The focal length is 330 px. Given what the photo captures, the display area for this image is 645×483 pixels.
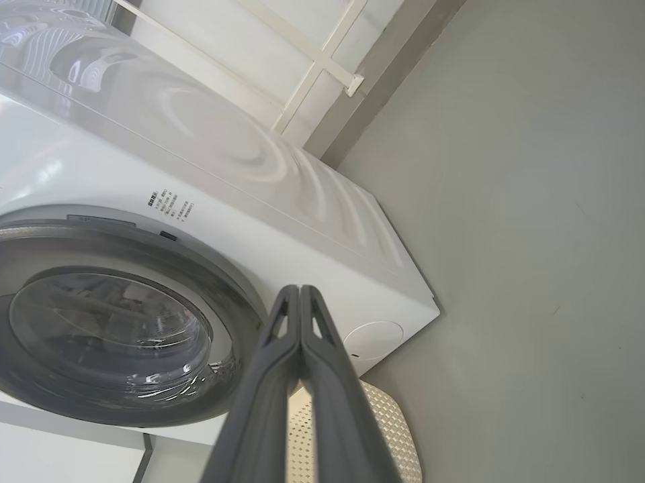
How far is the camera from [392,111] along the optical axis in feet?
3.264

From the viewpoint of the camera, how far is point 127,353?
0.561 m

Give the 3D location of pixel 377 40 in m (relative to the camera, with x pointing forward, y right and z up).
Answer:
(1.090, 0.182, 0.665)

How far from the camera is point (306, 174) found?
610 millimetres

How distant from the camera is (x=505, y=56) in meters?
0.694

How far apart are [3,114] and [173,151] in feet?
0.522

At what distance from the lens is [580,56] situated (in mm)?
548

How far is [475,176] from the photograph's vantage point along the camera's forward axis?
0.629 m

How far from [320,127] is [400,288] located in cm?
81.9

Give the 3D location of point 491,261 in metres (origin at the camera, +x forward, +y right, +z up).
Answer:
(0.527, 0.260, -0.032)

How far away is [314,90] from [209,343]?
92.2cm

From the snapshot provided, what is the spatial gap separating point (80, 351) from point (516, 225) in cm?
73.2

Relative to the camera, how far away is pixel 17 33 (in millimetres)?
333

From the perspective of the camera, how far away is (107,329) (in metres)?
0.504

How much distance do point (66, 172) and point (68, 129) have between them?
4.7cm

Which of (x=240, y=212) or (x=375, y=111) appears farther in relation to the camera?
(x=375, y=111)

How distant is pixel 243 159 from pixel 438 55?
2.408 feet

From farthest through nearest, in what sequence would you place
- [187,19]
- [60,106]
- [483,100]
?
[187,19] > [483,100] > [60,106]

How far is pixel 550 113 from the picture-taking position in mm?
550

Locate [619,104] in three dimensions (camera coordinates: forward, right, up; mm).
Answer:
(465, 405, 188)

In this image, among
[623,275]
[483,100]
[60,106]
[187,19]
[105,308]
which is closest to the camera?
[60,106]

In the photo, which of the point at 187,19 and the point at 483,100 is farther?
the point at 187,19
